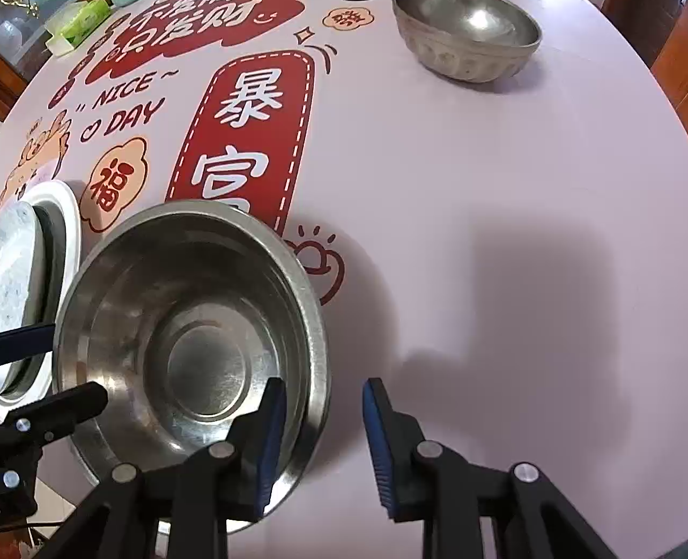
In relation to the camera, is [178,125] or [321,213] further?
[178,125]

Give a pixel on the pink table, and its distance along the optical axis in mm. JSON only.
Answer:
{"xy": [509, 190], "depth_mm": 179}

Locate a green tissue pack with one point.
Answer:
(78,21)

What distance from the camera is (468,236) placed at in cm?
17.2

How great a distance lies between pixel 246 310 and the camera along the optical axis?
0.164m

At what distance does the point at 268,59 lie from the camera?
23.5 centimetres

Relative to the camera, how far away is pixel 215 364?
16.0 centimetres

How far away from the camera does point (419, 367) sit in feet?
0.507

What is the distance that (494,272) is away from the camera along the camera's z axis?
165 millimetres

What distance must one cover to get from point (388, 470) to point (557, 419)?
0.125m

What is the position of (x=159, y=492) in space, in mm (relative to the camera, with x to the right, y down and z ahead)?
(-45, 52, 59)

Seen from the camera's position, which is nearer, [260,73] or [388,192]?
[388,192]

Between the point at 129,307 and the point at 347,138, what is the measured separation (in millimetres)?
166

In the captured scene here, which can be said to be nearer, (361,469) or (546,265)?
(361,469)

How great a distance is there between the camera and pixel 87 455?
10.7 centimetres

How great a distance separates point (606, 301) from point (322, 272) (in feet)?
0.573

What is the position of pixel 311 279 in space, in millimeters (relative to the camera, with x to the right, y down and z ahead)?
(-17, 0, 172)

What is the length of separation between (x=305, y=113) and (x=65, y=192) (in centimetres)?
20.9

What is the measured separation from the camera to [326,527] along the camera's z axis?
133 millimetres
